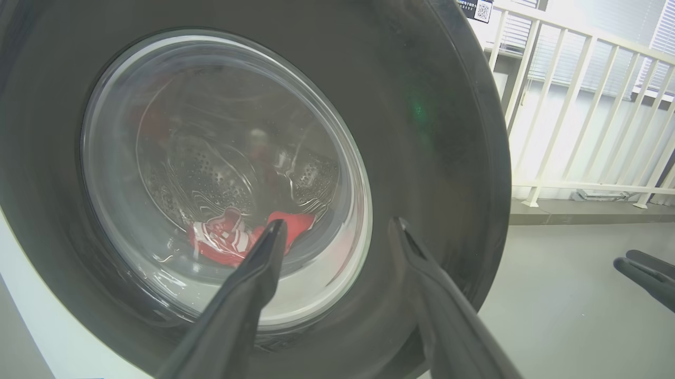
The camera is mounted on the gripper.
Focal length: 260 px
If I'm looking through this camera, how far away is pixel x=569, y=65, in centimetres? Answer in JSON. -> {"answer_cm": 134.2}
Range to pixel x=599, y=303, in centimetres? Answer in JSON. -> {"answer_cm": 90.5}
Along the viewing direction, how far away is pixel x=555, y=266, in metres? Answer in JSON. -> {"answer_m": 1.123}
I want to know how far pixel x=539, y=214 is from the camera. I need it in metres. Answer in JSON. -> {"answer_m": 1.533}
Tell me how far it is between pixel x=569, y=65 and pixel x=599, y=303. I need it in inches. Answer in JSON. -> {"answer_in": 49.3}
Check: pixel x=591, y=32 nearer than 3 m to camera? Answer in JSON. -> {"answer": true}
